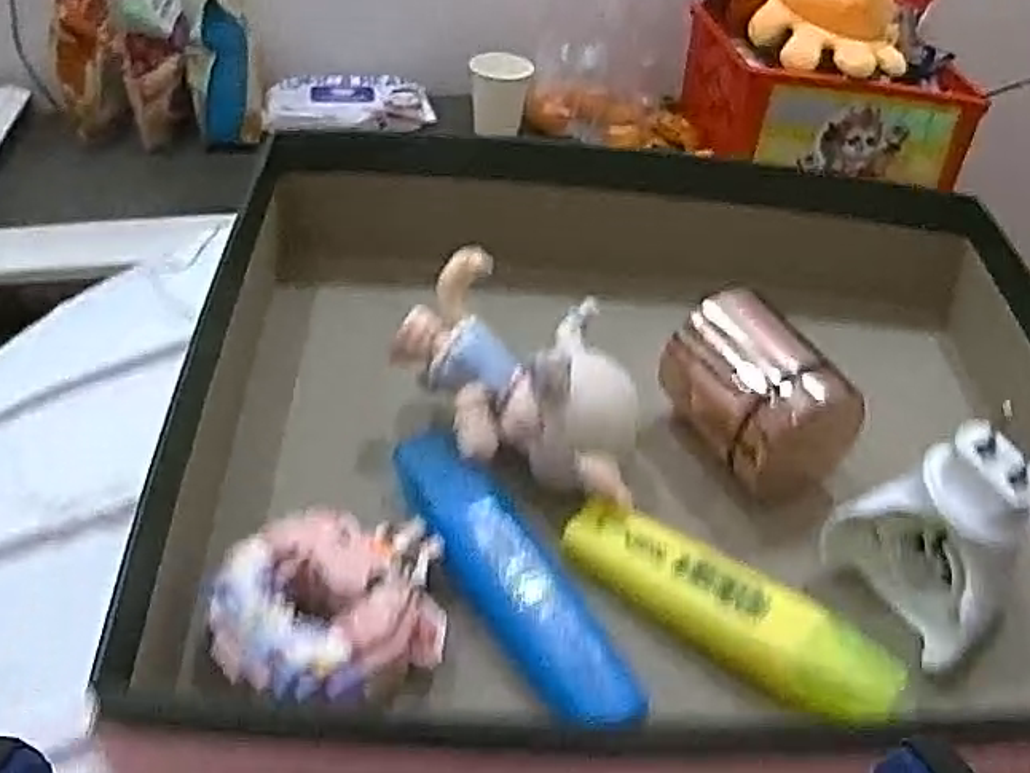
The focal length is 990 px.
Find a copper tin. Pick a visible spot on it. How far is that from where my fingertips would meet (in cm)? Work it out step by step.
Where the fingertips would meet: at (453, 718), depth ~ 13.1 cm
Copper tin: at (759, 392), depth ~ 27.9 cm
Ahead = object depth - fingertip depth = 27.9 - 13.1 = 14.8 cm
Right of the fingertips ~ 9.0 cm
Down from the fingertips ~ -5.5 cm
Total distance = sqrt(ahead**2 + right**2 + down**2) = sqrt(14.8**2 + 9.0**2 + (-5.5)**2) = 18.2 cm
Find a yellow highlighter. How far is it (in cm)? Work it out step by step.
Position in the image: (727, 616)
Edge pixels: (705, 658), (759, 571)
Size in the image = sqrt((759 - 705)**2 + (658 - 571)**2) = 102 px
Real size ~ 2.8 cm
Depth = focal length * real size / size in the image = 990 * 2.8 / 102 = 27.2 cm
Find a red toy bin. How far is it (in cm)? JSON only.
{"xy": [831, 98], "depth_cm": 98.5}
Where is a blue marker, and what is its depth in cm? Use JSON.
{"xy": [520, 584], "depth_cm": 25.5}
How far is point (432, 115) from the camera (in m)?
1.11
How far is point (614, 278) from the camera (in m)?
0.37
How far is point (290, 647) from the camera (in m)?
0.23
